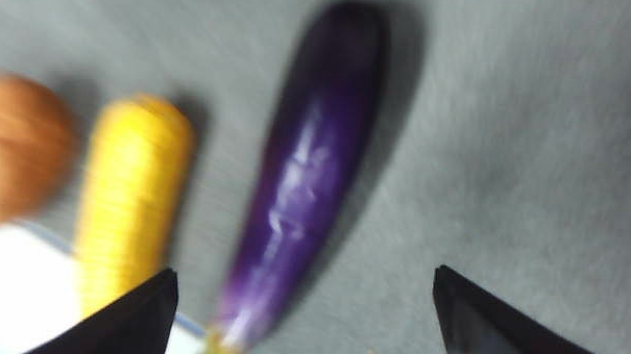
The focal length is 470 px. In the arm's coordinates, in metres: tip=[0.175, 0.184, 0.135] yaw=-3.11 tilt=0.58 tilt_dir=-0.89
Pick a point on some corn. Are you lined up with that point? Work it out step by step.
Corn: at (131, 196)
Spot straight below the gripper: (392, 248)
Error right in the image ≈ -0.124 m
Error up in the image ≈ 0.025 m
Image right, in the arm's axes = (cos(yaw), sin(yaw)) = (cos(-3.11), sin(-3.11)) = (-1.000, -0.032)
Image up, in the arm's axes = (-sin(yaw), cos(yaw)) = (0.032, -1.000)
Move = error right · image right + error up · image up = -0.124 · (-1.000, -0.032) + 0.025 · (0.032, -1.000) = (0.125, -0.021) m
New position = tip + move = (0.175, 0.184) + (0.125, -0.021) = (0.300, 0.163) m
Length of the move = √(0.125² + (-0.021)²) = 0.127 m
Lined up (within 0.02 m)? 0.127 ≥ 0.02, so no
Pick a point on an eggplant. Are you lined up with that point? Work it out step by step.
Eggplant: at (308, 182)
Spot straight below the gripper: (392, 248)
Error right in the image ≈ -0.029 m
Error up in the image ≈ 0.031 m
Image right, in the arm's axes = (cos(yaw), sin(yaw)) = (cos(-3.11), sin(-3.11)) = (-1.000, -0.032)
Image up, in the arm's axes = (-sin(yaw), cos(yaw)) = (0.032, -1.000)
Move = error right · image right + error up · image up = -0.029 · (-1.000, -0.032) + 0.031 · (0.032, -1.000) = (0.030, -0.030) m
New position = tip + move = (0.175, 0.184) + (0.030, -0.030) = (0.205, 0.154) m
Length of the move = √(0.030² + (-0.030)²) = 0.042 m
Lined up (within 0.02 m)? 0.042 ≥ 0.02, so no
